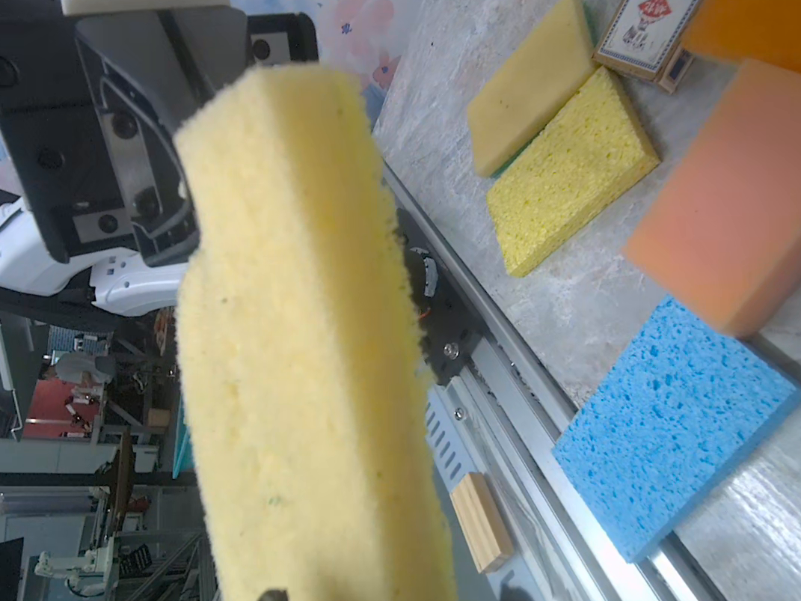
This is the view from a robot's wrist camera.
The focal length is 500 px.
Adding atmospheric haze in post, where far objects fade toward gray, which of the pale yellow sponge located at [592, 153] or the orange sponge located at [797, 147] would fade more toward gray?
the pale yellow sponge
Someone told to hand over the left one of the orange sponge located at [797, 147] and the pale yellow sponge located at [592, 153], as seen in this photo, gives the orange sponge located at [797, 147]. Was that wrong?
yes
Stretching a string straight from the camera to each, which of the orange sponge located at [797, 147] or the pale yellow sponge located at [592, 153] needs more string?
the pale yellow sponge
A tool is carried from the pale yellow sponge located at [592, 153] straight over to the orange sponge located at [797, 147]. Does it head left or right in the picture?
right
